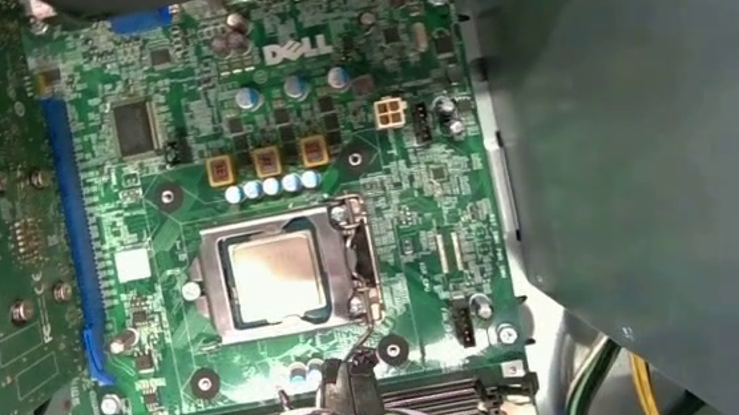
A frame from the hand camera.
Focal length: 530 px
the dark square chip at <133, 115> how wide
0.015 meters
